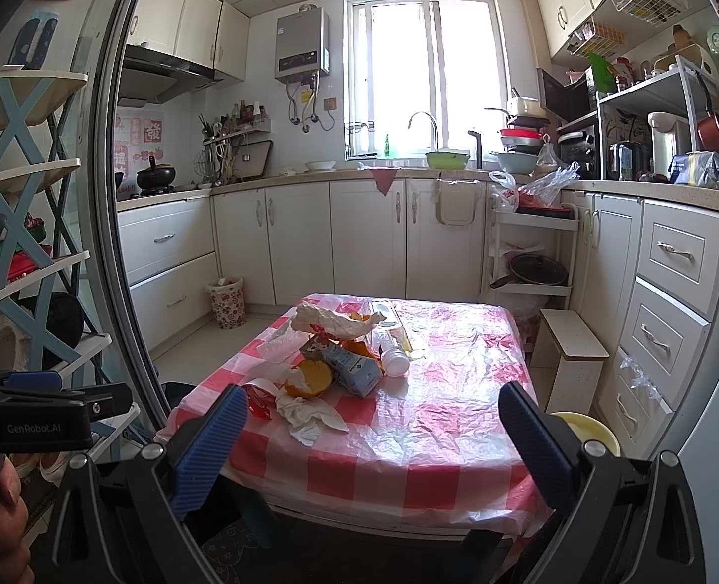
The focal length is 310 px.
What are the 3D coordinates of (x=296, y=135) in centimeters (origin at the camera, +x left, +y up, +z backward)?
(43.7, 107.0, -188.0)

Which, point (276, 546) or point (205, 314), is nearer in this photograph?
point (276, 546)

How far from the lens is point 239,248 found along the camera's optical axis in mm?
1642

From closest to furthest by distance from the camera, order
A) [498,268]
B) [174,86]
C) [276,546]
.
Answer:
[276,546] → [498,268] → [174,86]

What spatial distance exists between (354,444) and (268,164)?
2074mm

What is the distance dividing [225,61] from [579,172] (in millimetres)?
2273

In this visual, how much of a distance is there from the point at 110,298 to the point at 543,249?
5.150ft

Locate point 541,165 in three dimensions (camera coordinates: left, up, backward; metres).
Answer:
(-0.849, 0.607, -1.170)

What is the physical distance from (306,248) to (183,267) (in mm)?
671

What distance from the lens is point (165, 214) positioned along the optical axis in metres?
1.254

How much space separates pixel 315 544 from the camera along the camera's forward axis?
51.4cm

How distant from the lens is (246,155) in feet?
6.177

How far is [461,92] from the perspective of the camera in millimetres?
1616

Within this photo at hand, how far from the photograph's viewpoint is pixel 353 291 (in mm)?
1564

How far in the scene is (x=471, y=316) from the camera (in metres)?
0.636

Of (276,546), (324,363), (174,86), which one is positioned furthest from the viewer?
(174,86)

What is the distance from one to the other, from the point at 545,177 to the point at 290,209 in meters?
1.205

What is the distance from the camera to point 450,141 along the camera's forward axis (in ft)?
5.741

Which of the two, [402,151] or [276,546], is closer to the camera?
[276,546]

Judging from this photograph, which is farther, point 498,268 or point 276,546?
point 498,268

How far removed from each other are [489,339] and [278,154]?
6.346 feet

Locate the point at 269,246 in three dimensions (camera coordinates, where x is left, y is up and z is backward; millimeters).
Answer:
(484, 247, -1595)

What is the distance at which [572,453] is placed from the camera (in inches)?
2.42
